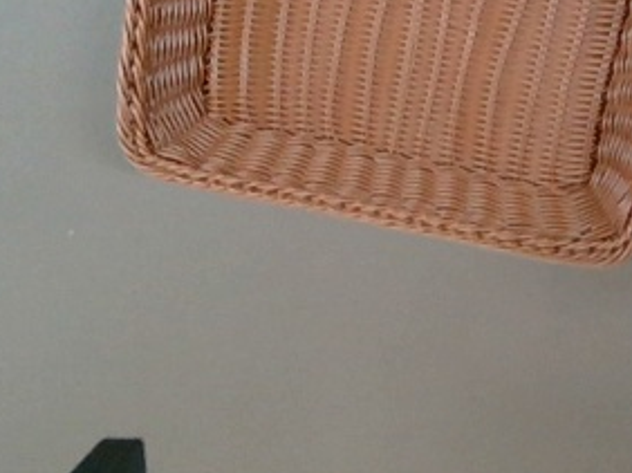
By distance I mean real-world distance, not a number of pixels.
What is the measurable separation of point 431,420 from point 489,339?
7.6cm

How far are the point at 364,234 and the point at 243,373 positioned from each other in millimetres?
140

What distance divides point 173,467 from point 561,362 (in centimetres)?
30.3

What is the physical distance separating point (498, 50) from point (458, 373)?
23.4cm

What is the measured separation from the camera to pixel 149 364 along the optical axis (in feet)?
2.222

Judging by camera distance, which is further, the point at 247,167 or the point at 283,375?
the point at 283,375

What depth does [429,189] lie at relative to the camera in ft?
1.880

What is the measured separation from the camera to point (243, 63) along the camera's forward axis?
1.974 feet

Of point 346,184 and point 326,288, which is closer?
point 346,184

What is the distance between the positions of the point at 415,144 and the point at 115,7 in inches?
8.89

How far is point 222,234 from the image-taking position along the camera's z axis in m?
0.640

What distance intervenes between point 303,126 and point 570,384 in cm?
26.6

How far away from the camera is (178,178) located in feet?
1.875

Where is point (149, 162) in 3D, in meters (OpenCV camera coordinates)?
(-0.103, -0.048, 0.571)

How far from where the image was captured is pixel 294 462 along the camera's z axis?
2.216 ft

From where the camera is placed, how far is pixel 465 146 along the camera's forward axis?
58.5 cm

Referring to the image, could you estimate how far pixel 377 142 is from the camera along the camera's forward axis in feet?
1.959

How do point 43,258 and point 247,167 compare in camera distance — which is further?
point 43,258

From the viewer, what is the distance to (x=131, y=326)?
2.205ft

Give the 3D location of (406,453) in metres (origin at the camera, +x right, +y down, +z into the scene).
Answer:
(0.069, 0.161, 0.656)

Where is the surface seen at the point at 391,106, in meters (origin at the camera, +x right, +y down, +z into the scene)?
(0.052, -0.089, 0.589)
